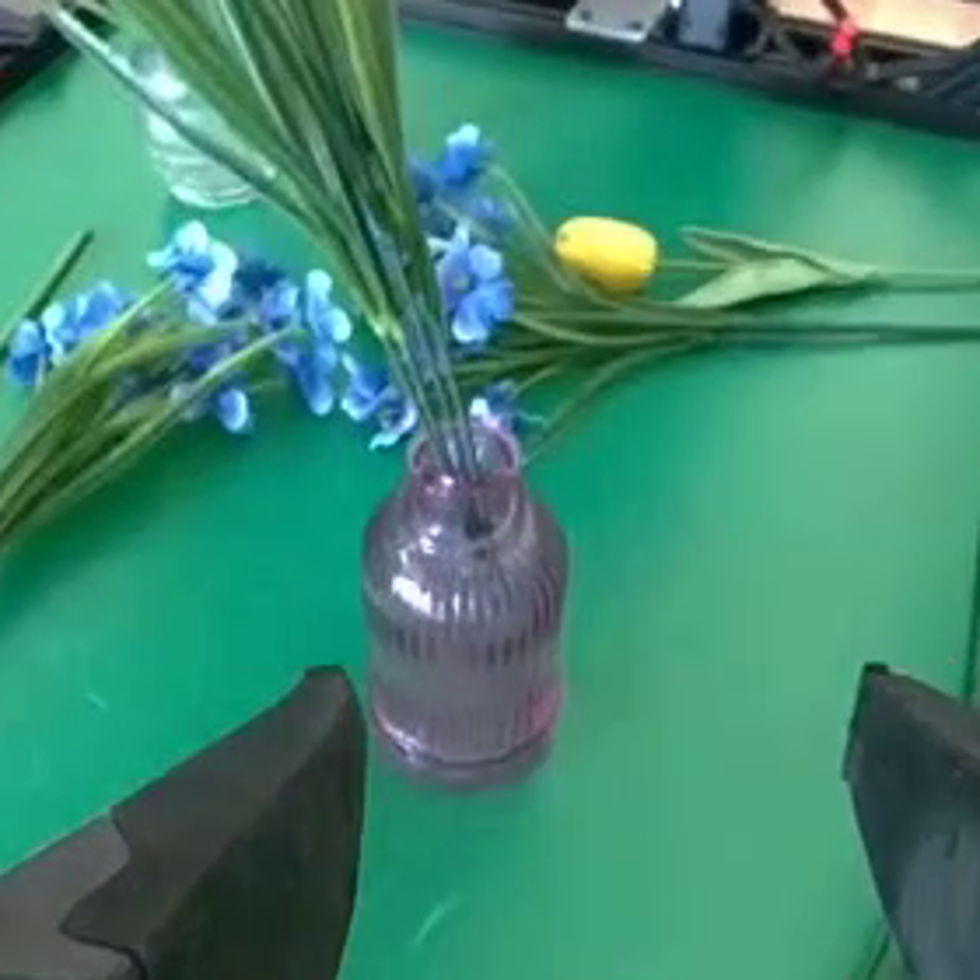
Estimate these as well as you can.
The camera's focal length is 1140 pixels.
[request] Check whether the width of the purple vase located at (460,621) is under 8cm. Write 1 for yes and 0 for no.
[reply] 1
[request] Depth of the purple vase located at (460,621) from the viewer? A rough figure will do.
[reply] I'd estimate 31cm.
